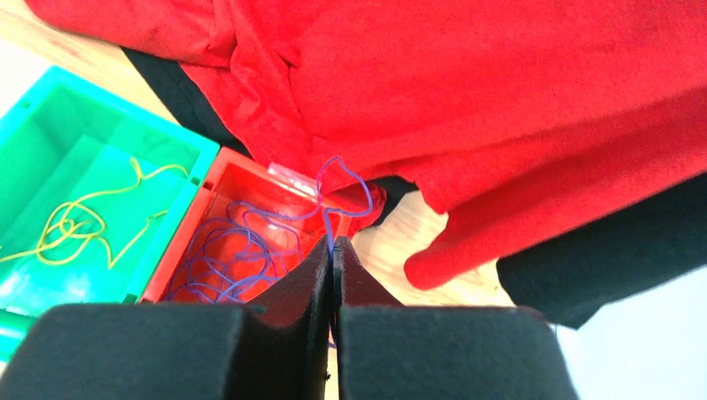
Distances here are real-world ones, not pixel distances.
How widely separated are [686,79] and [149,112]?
1.007 ft

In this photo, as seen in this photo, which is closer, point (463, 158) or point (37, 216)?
point (463, 158)

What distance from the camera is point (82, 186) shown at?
0.956ft

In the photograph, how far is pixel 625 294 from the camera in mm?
203

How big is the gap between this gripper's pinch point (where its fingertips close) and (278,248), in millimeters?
208

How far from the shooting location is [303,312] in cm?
7.0

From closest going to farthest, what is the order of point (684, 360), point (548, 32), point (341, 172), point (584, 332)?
point (548, 32) < point (341, 172) < point (684, 360) < point (584, 332)

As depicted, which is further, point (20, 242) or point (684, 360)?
point (684, 360)

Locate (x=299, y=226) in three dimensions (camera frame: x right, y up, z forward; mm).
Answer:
(-50, -28, 354)

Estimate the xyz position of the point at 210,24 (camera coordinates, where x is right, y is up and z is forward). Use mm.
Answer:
(-131, 163, 334)

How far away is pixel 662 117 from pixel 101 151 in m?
0.38

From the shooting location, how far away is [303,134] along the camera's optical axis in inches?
14.68

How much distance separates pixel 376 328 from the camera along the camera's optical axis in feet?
0.11

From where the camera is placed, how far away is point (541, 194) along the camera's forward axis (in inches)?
8.77

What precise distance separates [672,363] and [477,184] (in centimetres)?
39.5

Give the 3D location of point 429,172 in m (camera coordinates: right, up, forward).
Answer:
(0.057, 0.018, 0.255)

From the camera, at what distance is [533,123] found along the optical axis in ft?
0.63

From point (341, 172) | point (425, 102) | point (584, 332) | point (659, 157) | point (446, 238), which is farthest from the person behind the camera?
point (584, 332)

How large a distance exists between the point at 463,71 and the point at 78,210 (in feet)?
1.01

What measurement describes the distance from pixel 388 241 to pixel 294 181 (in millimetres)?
160

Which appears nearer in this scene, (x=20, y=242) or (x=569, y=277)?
(x=569, y=277)

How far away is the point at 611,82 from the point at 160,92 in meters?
0.36

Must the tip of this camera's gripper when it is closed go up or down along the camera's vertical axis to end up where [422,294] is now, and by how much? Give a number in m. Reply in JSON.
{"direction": "down", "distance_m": 0.090}

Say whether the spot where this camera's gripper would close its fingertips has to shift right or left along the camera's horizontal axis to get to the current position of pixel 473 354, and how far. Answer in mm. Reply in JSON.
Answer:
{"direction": "right", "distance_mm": 17}

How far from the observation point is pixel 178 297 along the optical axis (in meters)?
0.29

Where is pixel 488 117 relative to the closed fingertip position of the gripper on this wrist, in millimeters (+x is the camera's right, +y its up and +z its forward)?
(86, 66, 58)

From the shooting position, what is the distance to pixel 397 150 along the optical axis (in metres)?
0.26
